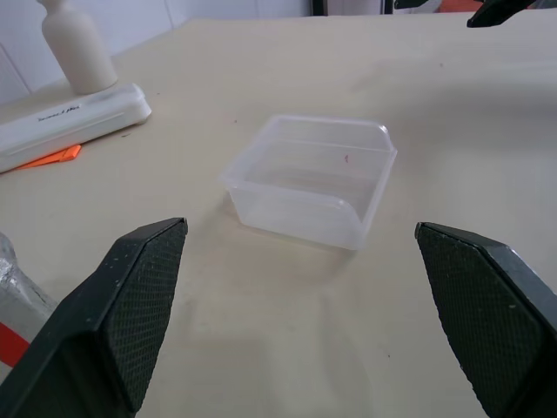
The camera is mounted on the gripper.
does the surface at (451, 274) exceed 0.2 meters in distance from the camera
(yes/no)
no
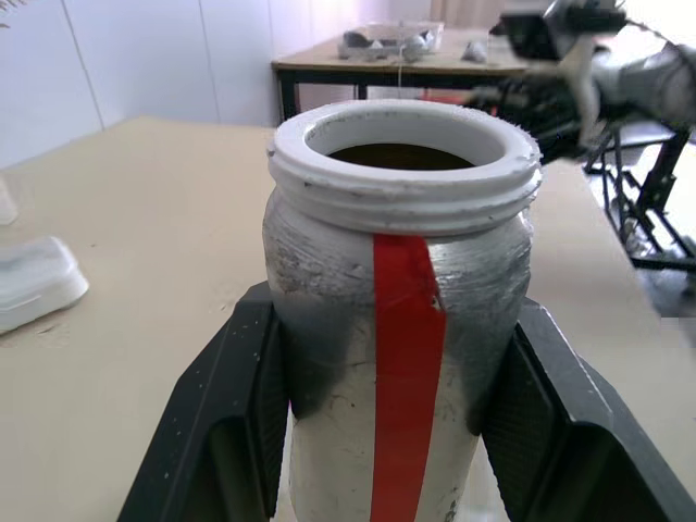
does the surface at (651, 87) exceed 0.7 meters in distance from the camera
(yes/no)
no
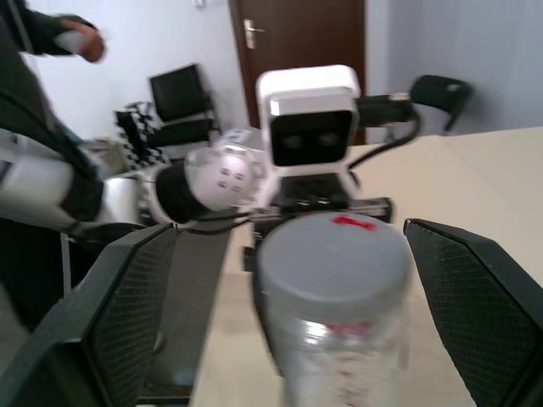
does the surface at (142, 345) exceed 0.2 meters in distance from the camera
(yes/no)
no
